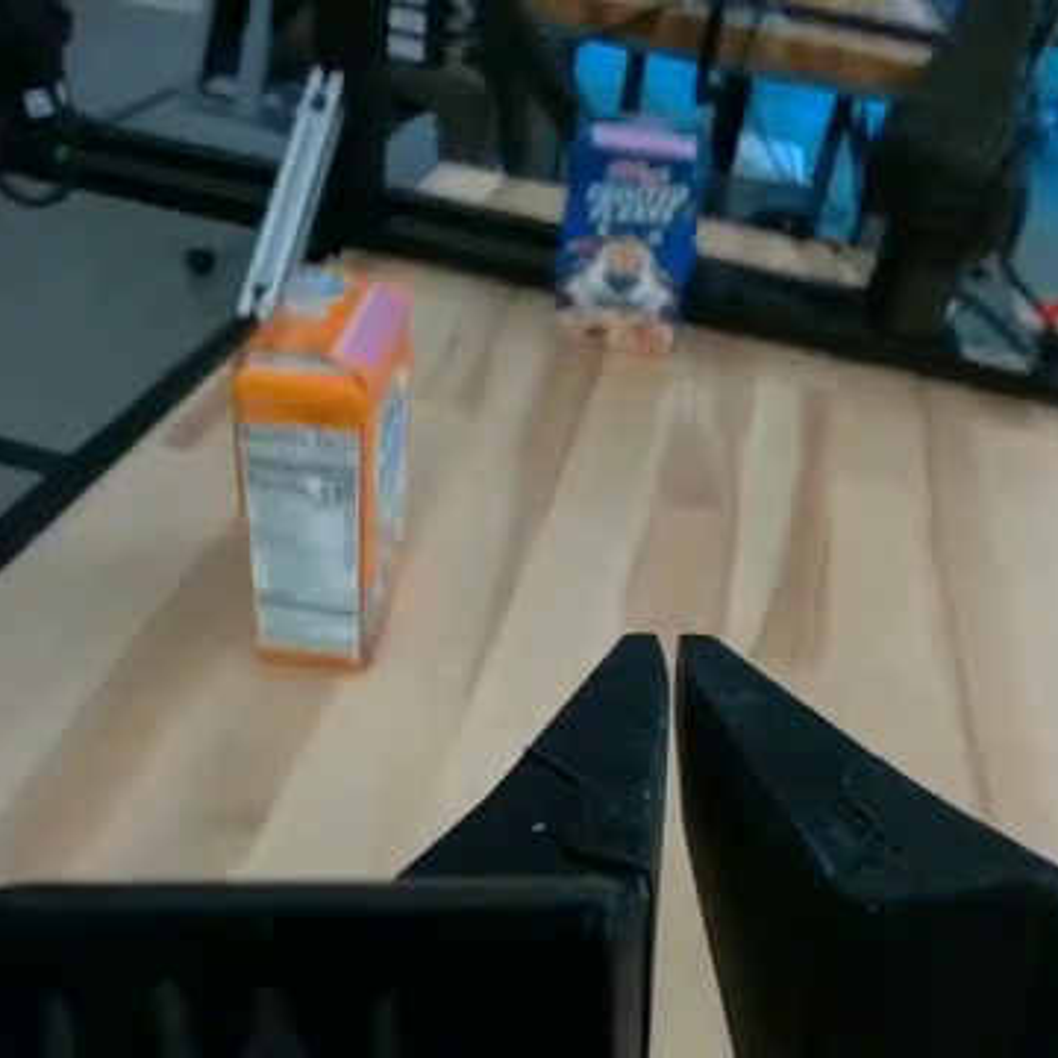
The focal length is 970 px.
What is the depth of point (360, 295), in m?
0.310
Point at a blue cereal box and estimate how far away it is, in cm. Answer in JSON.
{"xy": [624, 254], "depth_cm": 53.0}
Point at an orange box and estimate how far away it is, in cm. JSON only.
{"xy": [324, 362], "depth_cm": 27.7}
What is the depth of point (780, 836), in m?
0.066
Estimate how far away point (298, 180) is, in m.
0.557
